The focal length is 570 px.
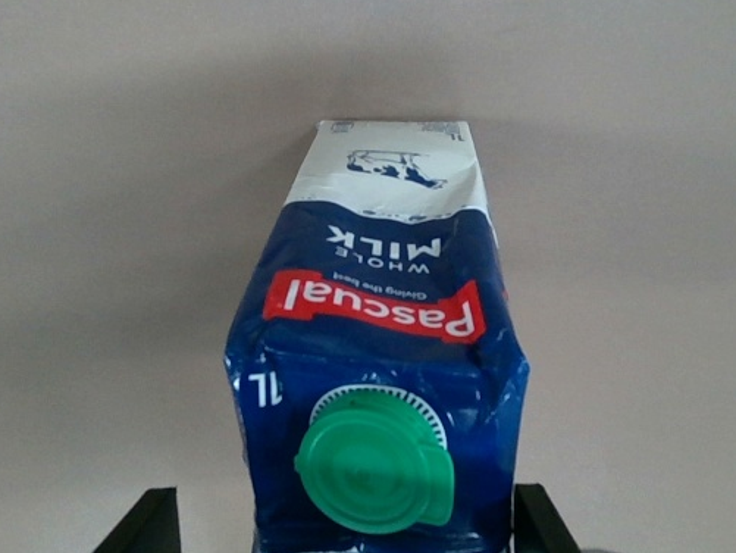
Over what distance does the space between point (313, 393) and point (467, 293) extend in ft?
0.17

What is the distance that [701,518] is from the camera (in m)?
0.41

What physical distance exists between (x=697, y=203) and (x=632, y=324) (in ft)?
0.26

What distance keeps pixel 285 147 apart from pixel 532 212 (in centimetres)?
13.7

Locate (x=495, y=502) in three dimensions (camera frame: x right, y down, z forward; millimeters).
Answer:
(30, 52, 129)

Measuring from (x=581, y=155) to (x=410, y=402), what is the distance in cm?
21.9

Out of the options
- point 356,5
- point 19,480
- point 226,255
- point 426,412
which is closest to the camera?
point 426,412

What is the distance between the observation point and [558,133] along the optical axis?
29.0 cm

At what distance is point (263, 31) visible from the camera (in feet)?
0.90

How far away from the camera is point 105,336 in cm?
35.3

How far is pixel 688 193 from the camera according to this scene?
302mm

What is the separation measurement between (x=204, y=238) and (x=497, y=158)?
0.17 metres

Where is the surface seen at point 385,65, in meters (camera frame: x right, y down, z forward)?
(0.009, -0.102, 0.278)

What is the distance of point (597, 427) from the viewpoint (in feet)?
1.24

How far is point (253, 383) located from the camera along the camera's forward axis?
0.420 feet

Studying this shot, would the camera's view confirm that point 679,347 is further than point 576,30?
Yes

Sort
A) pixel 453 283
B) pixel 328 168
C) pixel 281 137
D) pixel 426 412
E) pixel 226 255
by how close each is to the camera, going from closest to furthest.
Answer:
1. pixel 426 412
2. pixel 453 283
3. pixel 328 168
4. pixel 281 137
5. pixel 226 255

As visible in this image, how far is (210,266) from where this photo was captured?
12.98 inches

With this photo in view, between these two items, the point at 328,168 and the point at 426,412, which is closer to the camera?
the point at 426,412

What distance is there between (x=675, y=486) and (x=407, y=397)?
0.37 meters

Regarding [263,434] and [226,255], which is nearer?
[263,434]

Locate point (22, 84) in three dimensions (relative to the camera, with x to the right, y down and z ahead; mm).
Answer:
(-172, -95, 287)

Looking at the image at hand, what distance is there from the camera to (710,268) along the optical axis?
1.053ft
